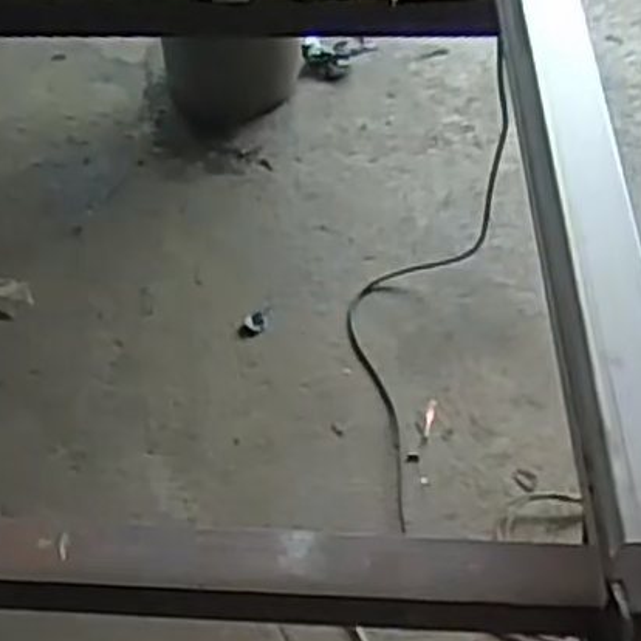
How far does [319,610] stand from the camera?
0.51 m

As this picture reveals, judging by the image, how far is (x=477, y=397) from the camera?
158.6cm

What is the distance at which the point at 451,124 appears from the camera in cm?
194.7

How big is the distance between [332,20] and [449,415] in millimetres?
804

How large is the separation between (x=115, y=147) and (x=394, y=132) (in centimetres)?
52.0

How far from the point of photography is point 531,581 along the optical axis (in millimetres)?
512

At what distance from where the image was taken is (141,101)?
6.513 ft

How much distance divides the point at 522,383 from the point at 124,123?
2.983ft

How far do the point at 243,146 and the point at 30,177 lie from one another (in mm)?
397

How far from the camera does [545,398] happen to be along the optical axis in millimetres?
1590

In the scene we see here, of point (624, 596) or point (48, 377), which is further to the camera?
point (48, 377)

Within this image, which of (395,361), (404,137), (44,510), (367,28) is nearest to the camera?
(367,28)

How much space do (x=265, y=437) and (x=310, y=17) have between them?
2.564 ft

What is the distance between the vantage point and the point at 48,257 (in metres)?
1.71

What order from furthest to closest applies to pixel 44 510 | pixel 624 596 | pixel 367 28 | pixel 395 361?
pixel 395 361 > pixel 44 510 > pixel 367 28 > pixel 624 596

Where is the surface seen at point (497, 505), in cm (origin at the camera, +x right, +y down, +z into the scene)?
(25.1, 26.6, 146.3)

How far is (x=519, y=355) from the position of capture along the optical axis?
5.426ft

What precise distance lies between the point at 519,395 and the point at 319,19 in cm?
87.6

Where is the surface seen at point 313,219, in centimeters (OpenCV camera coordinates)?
(-1.5, -17.4, 179.2)

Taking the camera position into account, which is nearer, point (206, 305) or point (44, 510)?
point (44, 510)

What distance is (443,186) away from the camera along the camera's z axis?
6.130 feet

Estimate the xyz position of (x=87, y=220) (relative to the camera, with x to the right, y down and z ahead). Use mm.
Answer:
(-412, -175, 1779)

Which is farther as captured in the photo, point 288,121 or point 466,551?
point 288,121
